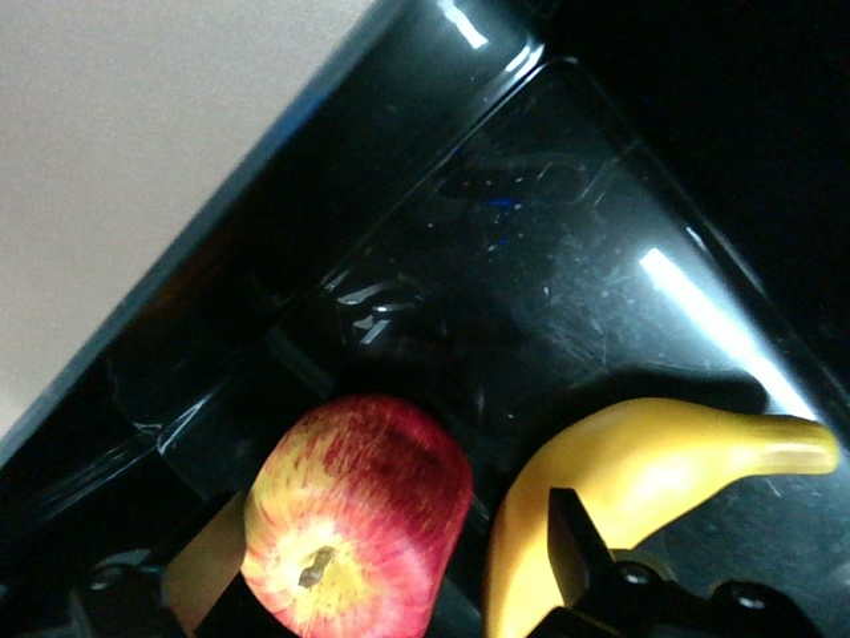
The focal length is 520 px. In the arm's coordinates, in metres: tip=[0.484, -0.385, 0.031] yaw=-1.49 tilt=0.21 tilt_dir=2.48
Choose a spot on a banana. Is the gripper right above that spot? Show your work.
Banana: pixel (650, 465)
Going straight down, the gripper lands at: (397, 519)
Gap right in the picture ≈ 0.076 m
Gap up in the picture ≈ 0.023 m
Picture right, in the arm's axes = (cos(yaw), sin(yaw)) = (cos(-1.49), sin(-1.49)) = (0.081, -0.997)
Picture up, in the arm's axes = (-sin(yaw), cos(yaw)) = (0.997, 0.081)
Move = gap right × picture right + gap up × picture up = 0.076 × (0.081, -0.997) + 0.023 × (0.997, 0.081) = (0.029, -0.074) m
Target = tip + move = (0.484, -0.385) + (0.029, -0.074) = (0.513, -0.459) m
Distance to move = √(0.029² + (-0.074)²) = 0.079 m
Lined up (within 0.02 m)? 0.079 ≥ 0.02, so no
